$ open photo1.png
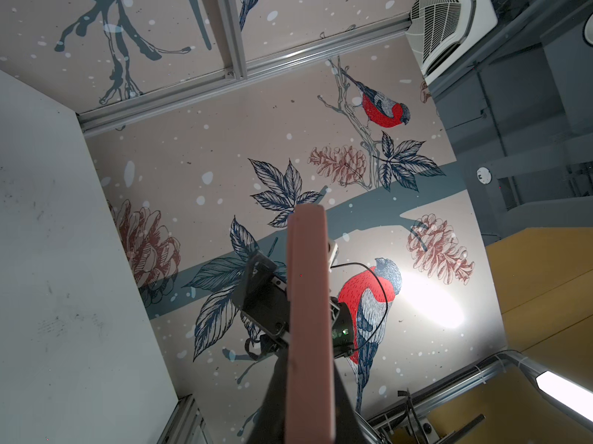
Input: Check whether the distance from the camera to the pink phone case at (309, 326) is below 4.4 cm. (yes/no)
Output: No
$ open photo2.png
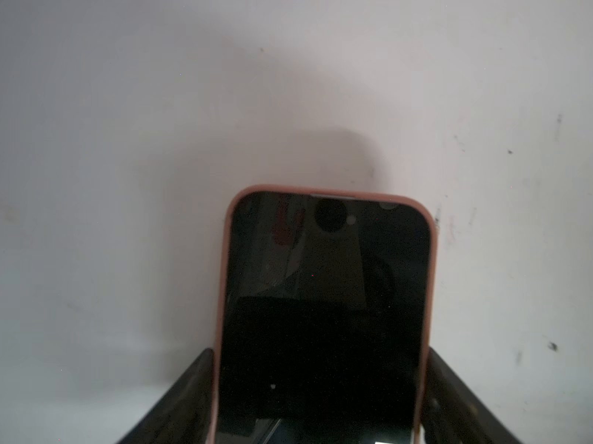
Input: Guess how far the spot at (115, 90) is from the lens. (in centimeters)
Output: 8.6 cm
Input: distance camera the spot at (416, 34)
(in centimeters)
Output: 10.0 cm
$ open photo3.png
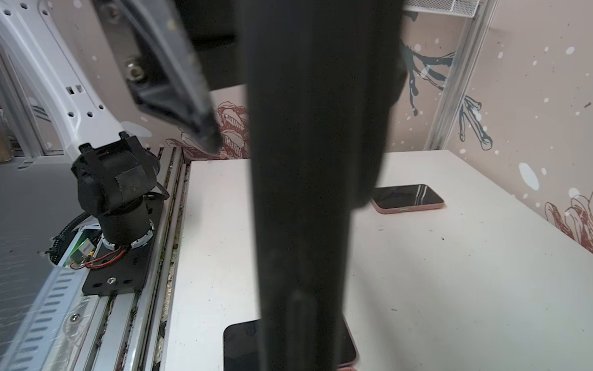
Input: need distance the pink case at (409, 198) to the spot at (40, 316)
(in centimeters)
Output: 60.0 cm
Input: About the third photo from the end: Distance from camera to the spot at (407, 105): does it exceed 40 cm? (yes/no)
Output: Yes
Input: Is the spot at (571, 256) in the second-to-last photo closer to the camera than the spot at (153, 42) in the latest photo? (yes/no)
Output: No
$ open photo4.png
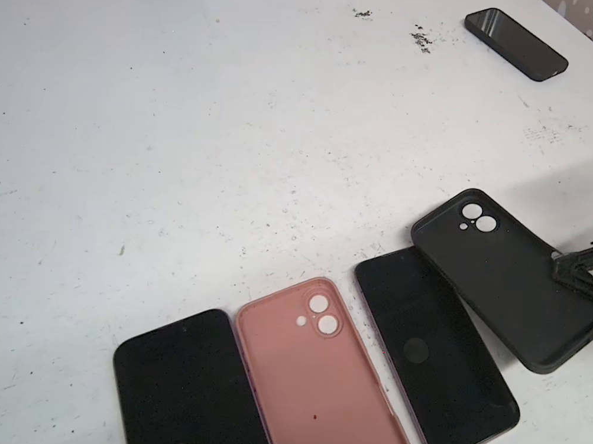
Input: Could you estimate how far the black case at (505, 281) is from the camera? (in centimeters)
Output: 26.4 cm
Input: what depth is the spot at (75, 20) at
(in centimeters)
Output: 53.8 cm
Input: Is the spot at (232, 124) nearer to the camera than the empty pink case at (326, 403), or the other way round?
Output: The empty pink case at (326, 403)
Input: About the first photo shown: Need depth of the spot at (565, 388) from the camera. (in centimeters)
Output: 59.9 cm
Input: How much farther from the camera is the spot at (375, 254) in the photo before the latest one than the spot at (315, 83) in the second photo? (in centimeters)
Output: 36.2 cm
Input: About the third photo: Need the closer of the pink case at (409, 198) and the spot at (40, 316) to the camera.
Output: The spot at (40, 316)
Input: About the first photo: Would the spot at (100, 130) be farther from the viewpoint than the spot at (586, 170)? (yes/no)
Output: No
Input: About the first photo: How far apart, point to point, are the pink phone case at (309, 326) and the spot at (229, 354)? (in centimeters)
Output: 73.0 cm
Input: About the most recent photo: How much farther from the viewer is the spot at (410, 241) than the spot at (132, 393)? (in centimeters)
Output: 7.2 cm
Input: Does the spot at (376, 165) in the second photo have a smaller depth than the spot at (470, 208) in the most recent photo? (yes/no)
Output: Yes
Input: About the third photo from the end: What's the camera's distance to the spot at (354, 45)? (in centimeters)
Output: 9.6 cm
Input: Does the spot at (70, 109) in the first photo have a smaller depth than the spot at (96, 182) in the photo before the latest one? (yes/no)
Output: No
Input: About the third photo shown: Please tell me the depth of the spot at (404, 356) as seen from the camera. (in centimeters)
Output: 32.4 cm
